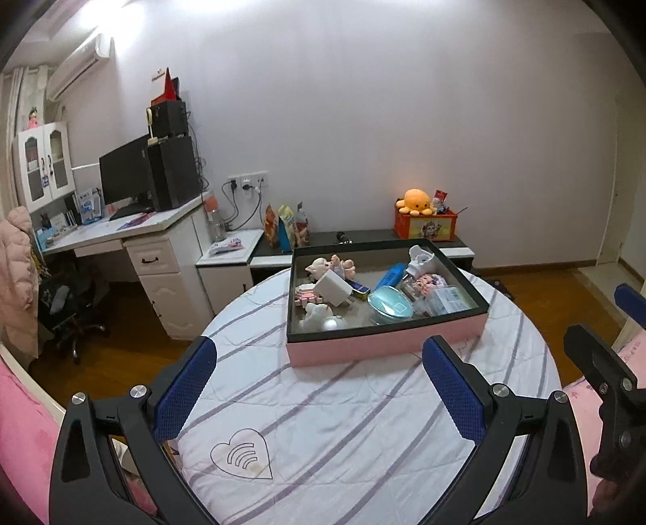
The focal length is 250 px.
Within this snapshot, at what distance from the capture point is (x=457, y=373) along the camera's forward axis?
0.247 feet

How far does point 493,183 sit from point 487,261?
592mm

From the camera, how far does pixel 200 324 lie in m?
1.199

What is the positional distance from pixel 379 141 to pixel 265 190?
0.706 meters

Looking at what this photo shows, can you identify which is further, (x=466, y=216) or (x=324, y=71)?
(x=466, y=216)

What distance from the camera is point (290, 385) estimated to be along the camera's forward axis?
0.276 meters

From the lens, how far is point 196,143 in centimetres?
122.9

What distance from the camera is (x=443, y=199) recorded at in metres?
1.363

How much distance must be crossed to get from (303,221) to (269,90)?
30.43 inches

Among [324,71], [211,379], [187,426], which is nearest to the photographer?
[187,426]

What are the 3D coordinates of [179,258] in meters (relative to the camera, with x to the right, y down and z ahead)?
(-0.674, -0.023, 1.034)

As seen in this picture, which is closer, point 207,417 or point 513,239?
point 207,417

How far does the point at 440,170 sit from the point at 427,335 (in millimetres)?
1331

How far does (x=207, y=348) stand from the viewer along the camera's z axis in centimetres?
9.6

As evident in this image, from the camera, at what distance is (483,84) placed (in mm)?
1001

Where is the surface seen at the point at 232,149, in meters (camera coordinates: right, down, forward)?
(-0.512, -0.647, 1.263)

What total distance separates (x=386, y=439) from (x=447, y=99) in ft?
5.198

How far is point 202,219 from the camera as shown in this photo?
1.264 m

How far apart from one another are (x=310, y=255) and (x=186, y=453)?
1.299 feet

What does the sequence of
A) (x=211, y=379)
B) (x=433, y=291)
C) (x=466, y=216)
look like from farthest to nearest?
(x=466, y=216), (x=433, y=291), (x=211, y=379)

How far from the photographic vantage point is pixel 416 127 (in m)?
1.196

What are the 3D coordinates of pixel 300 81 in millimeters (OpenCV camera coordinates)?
(-112, -972, 1084)
